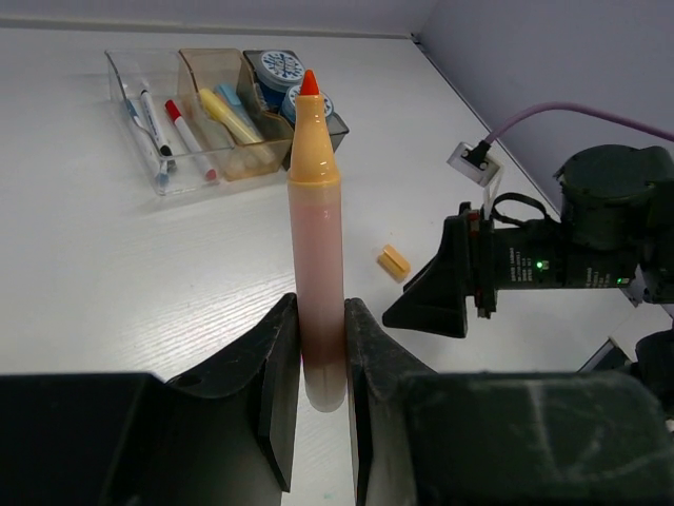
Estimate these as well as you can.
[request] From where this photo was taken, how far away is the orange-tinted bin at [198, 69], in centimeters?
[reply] That's 50.7 centimeters.
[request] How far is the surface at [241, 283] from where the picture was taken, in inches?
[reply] About 17.0 inches.
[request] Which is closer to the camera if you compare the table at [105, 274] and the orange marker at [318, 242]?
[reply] Going with the orange marker.
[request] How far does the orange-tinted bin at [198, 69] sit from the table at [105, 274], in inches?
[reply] I'd say 11.2 inches.
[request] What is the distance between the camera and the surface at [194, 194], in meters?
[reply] Estimated at 0.463 meters.
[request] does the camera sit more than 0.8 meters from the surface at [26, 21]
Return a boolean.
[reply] False
